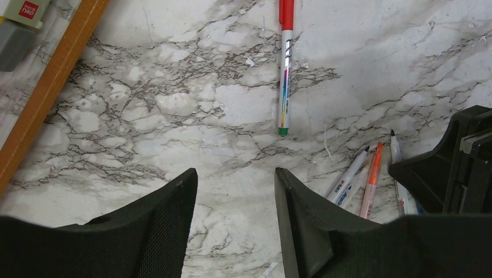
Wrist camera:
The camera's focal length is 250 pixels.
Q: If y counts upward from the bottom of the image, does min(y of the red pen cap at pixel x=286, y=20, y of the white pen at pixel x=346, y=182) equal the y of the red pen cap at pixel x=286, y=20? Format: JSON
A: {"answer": "no"}
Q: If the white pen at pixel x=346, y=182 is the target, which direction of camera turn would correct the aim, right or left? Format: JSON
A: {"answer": "right"}
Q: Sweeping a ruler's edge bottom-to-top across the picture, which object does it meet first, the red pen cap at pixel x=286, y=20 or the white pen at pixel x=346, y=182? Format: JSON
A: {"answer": "the white pen"}
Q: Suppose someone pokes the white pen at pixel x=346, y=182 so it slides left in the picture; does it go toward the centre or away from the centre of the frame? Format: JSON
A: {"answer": "toward the centre"}
